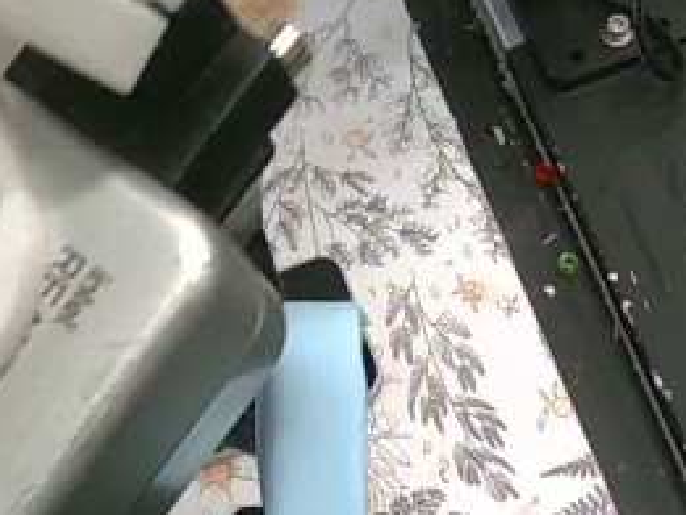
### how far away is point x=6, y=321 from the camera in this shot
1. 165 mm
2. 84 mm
2.

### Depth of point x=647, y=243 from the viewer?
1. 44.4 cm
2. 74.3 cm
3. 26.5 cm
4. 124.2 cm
1.

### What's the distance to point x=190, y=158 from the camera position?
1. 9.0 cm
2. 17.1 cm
1.

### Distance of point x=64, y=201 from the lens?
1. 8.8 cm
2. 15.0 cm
1.

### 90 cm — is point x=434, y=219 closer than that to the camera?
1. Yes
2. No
1.

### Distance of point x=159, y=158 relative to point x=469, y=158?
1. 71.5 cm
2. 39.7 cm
2.

